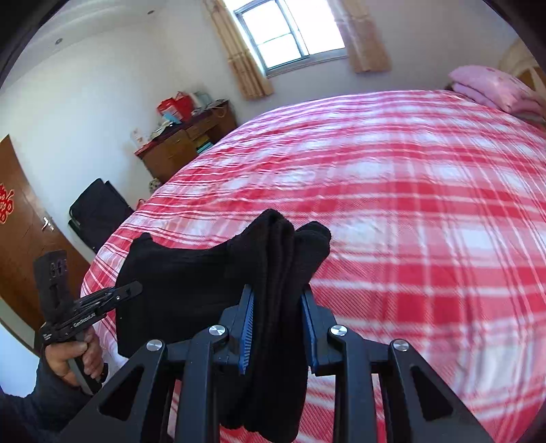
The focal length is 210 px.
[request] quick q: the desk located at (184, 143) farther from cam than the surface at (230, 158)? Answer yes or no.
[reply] Yes.
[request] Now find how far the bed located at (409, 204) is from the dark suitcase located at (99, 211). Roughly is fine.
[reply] 227 cm.
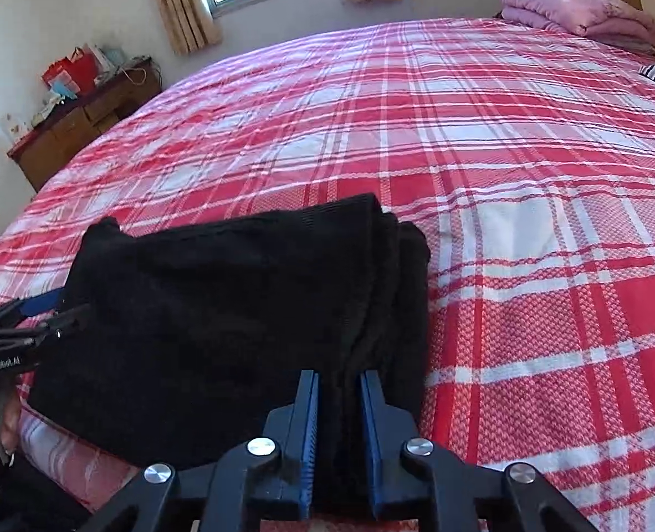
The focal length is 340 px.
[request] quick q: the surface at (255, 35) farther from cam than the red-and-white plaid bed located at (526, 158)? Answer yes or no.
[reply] Yes.
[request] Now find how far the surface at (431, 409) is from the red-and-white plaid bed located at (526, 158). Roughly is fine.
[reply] 21 cm.
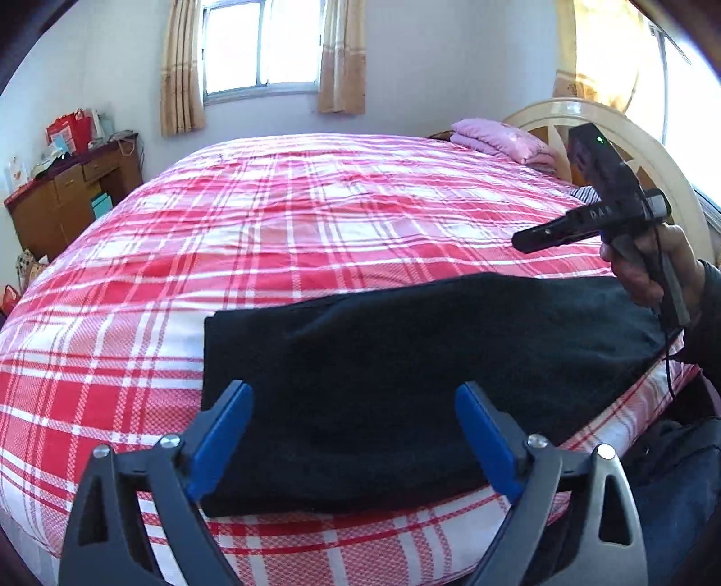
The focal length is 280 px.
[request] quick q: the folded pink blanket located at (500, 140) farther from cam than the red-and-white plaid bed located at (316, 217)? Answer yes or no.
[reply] Yes.
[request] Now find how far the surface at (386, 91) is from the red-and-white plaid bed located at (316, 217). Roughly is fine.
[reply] 218 cm.
